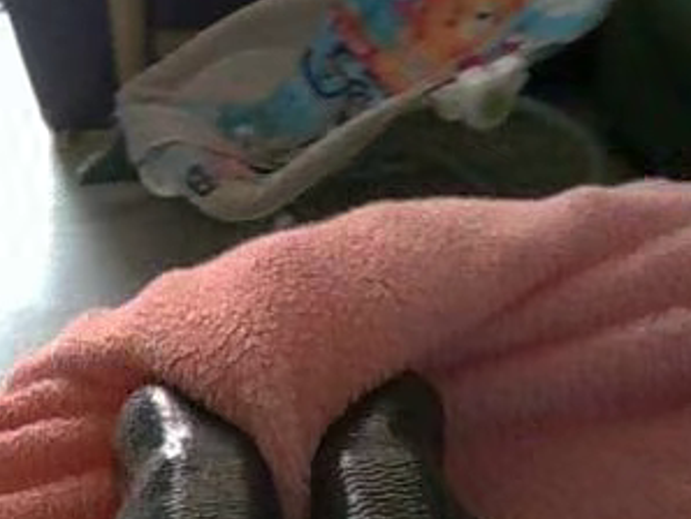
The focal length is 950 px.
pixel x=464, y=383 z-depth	4 in.
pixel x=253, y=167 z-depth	47 in.
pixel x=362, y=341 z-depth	3 in.
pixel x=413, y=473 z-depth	3 in.
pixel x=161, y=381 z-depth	3 in.
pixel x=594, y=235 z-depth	4 in.
